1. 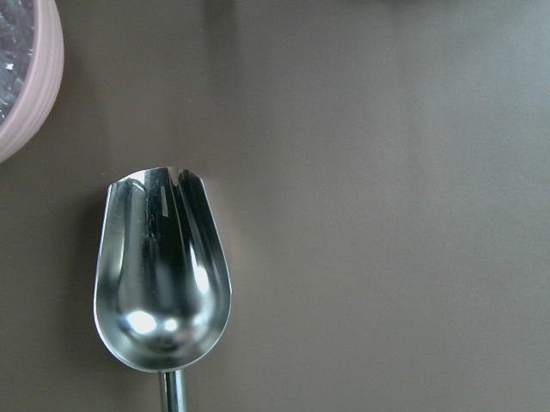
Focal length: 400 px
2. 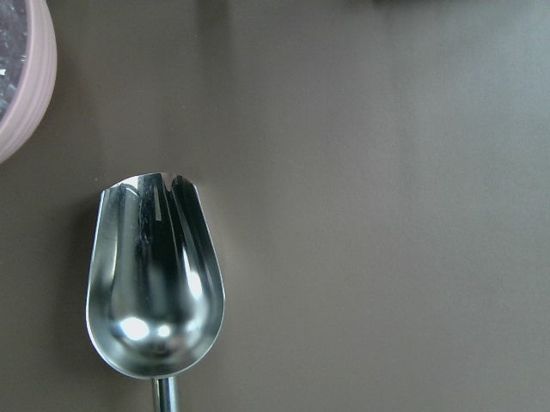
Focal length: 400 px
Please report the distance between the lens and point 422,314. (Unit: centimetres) 33.3
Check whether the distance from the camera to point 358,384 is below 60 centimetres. yep
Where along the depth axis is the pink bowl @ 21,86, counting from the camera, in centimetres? 21.5
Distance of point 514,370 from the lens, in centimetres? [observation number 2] 34.0
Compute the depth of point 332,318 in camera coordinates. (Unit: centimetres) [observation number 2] 32.9
